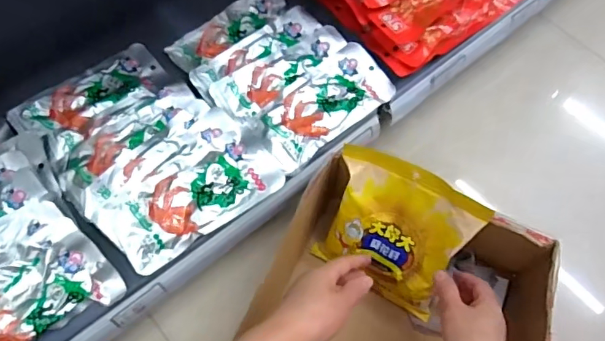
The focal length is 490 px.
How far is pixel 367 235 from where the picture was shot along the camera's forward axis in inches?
22.89

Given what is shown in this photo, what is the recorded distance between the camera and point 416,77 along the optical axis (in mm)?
630

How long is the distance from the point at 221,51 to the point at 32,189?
0.28 m

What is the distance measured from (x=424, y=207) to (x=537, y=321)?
16.2 centimetres

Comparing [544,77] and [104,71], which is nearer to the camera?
[104,71]

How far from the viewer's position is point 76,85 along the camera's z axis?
621mm

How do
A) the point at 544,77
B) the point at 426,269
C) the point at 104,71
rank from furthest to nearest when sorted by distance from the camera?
the point at 544,77, the point at 104,71, the point at 426,269

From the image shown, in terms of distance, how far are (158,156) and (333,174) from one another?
219 mm

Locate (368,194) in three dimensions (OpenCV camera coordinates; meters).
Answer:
(0.077, 0.028, 0.567)

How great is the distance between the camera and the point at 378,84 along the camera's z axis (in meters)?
0.63

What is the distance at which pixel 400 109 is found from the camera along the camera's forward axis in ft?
2.11

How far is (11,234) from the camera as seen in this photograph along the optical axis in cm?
52.3

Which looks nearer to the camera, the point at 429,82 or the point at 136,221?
the point at 136,221

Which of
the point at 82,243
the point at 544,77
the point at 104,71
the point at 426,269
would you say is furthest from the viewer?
the point at 544,77

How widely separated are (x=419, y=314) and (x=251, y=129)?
0.31 metres

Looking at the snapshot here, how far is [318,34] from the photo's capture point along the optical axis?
25.69 inches

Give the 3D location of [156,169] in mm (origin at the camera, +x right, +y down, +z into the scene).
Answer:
(-168, -1, 557)

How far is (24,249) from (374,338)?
41.9 cm

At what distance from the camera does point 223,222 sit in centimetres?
54.4

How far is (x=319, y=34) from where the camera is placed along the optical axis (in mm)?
652

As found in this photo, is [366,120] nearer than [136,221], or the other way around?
[136,221]

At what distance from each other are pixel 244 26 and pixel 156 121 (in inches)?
7.13

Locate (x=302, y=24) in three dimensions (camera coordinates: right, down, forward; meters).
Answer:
(0.000, -0.199, 0.663)
